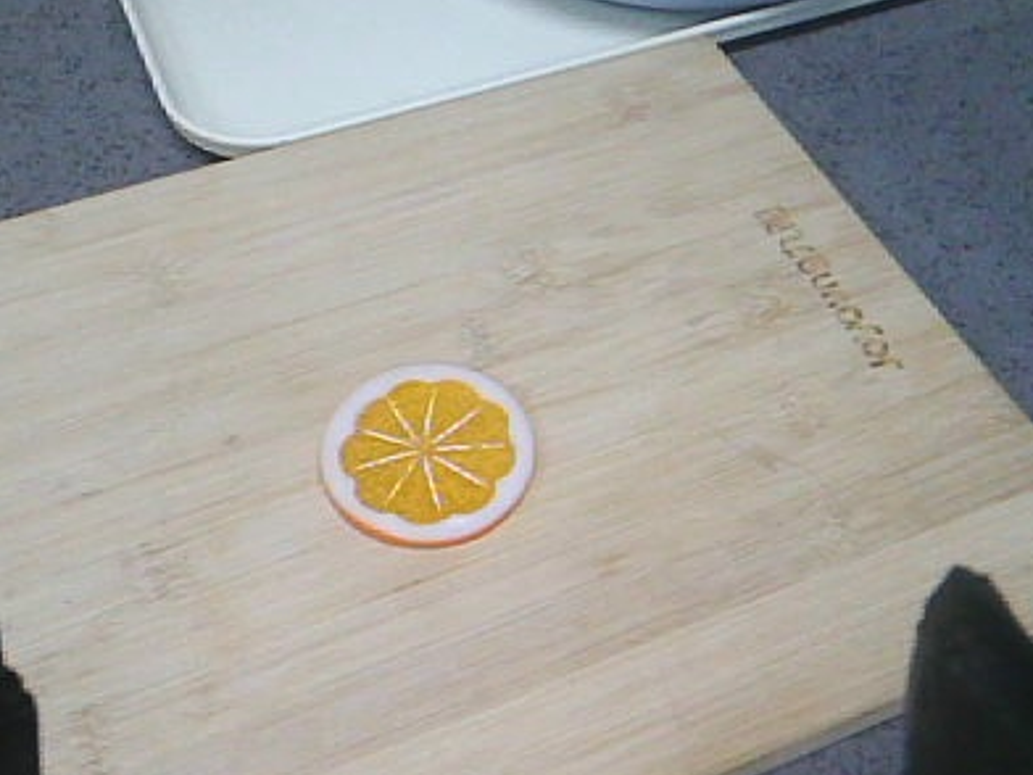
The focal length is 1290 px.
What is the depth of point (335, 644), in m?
0.311
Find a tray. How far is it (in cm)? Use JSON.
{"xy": [341, 9], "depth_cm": 47.7}
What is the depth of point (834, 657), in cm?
31.3
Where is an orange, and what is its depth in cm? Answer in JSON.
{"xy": [430, 444], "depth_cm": 34.1}
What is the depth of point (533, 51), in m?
0.464
